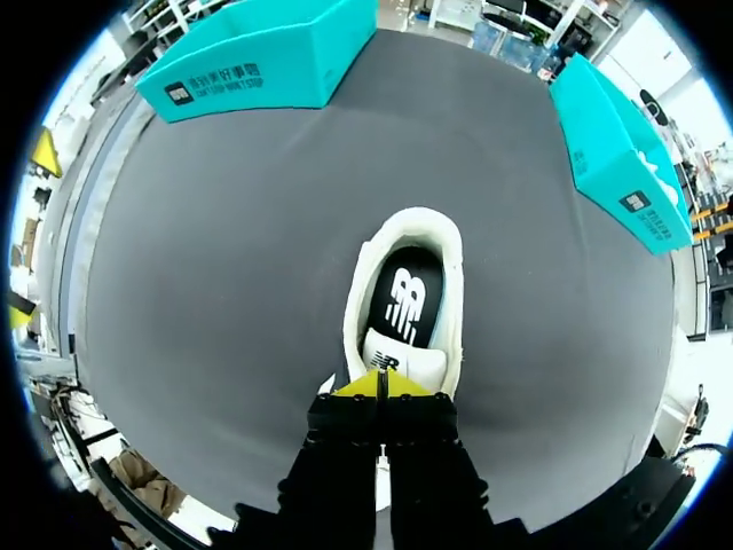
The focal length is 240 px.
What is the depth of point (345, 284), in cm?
23.7
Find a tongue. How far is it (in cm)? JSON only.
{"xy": [424, 366], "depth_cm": 13.1}
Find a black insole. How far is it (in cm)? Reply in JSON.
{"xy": [416, 317], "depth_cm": 17.9}
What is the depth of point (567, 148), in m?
0.286
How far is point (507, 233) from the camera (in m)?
0.256
